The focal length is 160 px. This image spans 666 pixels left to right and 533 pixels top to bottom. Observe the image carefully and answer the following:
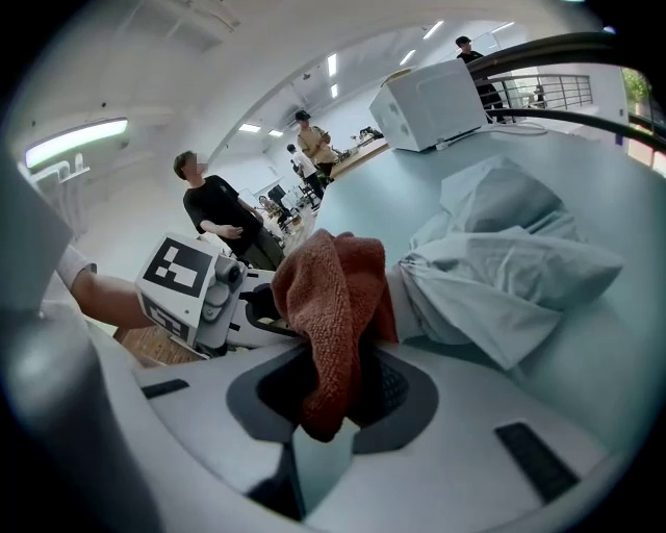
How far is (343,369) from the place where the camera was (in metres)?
0.070

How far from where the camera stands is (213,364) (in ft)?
0.175

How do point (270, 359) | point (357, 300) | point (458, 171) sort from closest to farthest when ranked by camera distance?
point (270, 359) → point (357, 300) → point (458, 171)

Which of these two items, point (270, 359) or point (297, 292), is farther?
point (297, 292)

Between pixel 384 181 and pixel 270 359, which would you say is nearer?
pixel 270 359

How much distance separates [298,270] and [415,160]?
0.544 metres

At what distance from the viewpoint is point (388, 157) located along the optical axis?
631mm

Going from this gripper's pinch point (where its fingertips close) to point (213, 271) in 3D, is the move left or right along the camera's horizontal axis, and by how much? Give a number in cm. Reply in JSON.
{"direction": "left", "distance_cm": 10.9}

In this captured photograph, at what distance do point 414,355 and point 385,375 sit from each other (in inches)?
0.73

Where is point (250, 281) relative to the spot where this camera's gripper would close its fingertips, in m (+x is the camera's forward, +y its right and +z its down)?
(0.068, -0.094, -0.029)

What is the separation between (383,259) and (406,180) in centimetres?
37.4

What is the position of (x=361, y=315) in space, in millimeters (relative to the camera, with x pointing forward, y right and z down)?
(84, 15, 30)

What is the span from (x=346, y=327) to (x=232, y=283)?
5.27 inches

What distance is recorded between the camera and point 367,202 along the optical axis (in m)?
0.406

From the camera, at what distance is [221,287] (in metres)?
0.136

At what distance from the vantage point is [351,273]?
0.097m

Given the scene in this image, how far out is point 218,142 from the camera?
1.838 meters

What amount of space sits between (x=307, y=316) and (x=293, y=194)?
192.97 inches

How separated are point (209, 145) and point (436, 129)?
324.6 cm

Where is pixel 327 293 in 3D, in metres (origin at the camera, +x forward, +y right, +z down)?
(0.088, -0.005, 0.018)

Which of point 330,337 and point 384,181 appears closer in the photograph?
point 330,337

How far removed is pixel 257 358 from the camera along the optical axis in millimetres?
66

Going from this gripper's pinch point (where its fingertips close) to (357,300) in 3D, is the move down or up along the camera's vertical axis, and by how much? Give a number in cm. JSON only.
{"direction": "up", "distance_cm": 3.1}

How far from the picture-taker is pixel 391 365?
6.7 cm

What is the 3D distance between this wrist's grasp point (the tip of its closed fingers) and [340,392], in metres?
0.043

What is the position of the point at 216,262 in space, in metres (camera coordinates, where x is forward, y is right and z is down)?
(0.138, -0.120, 0.001)

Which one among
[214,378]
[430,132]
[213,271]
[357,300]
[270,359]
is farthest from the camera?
[430,132]
